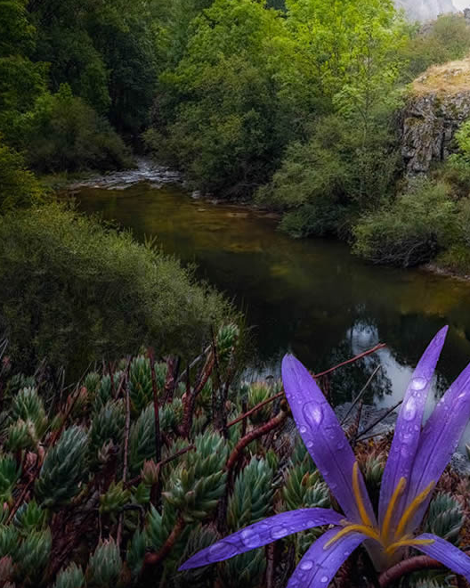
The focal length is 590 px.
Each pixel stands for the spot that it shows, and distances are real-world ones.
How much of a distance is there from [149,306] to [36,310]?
55.7 inches

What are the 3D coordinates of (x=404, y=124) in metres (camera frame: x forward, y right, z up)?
(19.52, 5.69, 5.72)

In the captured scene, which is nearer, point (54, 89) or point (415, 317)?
point (415, 317)

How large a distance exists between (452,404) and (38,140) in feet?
86.2

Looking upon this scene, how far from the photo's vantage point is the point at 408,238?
1543 centimetres

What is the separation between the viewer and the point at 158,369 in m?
1.40

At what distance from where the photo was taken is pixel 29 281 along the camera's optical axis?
730cm

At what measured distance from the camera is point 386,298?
13.4 m

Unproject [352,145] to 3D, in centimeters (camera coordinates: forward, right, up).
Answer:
(1863, 375, 477)

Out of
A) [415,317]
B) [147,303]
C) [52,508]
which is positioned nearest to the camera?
[52,508]

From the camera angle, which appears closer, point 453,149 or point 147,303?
point 147,303

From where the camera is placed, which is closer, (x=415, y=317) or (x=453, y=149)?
(x=415, y=317)

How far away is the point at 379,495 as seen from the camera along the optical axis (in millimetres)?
756

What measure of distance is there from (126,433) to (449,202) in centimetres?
1552

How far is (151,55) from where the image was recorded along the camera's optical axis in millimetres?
33644

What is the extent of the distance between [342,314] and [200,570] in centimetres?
1183

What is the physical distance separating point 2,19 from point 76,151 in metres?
9.62

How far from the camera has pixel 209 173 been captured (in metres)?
23.0

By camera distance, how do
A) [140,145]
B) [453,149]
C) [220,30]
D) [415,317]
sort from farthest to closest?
[140,145]
[220,30]
[453,149]
[415,317]

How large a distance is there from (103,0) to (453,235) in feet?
79.6

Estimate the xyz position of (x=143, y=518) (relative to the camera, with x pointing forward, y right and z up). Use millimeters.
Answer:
(891, -134, -324)

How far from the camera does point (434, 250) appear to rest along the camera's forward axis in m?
15.7

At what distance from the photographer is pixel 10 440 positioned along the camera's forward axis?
1009mm
